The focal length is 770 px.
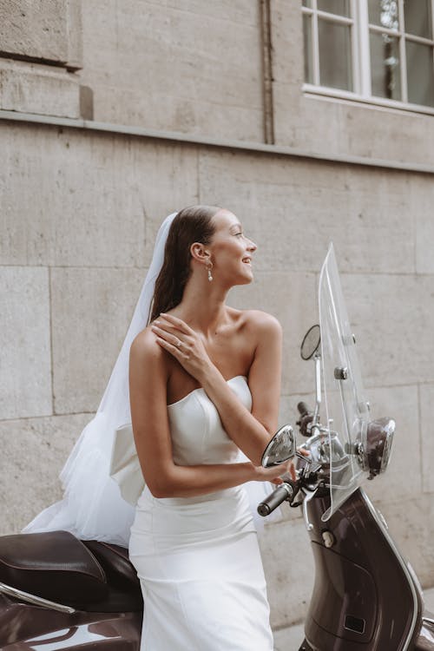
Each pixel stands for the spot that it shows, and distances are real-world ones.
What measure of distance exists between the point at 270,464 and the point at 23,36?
9.98 ft

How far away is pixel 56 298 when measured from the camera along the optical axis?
4168 mm

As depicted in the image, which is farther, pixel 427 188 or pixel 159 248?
pixel 427 188

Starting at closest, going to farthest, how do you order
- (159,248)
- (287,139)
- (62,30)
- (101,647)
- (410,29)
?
(101,647), (159,248), (62,30), (287,139), (410,29)

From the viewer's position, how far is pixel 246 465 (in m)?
2.35

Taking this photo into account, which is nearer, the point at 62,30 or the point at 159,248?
the point at 159,248

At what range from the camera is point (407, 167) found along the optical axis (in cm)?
544

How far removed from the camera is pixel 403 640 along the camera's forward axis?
2.20 meters

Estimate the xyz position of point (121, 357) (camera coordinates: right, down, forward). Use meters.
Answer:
(-0.35, 0.12, 2.79)

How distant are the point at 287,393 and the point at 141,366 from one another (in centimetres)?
264

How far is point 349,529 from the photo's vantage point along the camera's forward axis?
2.31 meters

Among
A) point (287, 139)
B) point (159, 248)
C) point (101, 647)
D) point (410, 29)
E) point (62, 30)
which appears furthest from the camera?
point (410, 29)

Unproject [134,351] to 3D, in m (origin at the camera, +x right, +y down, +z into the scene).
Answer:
(-0.26, 0.08, 2.38)

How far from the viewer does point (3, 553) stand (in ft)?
7.14

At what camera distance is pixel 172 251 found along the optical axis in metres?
2.59

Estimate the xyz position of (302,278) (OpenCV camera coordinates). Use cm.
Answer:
(56, -31, 498)

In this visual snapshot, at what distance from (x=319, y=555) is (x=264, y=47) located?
12.1 feet

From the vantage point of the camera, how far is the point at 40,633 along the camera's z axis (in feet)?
6.79

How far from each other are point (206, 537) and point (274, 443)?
0.51 m

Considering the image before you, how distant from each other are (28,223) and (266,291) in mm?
1549

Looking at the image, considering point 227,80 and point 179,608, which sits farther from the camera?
point 227,80

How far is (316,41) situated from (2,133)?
276cm

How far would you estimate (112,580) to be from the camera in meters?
2.31
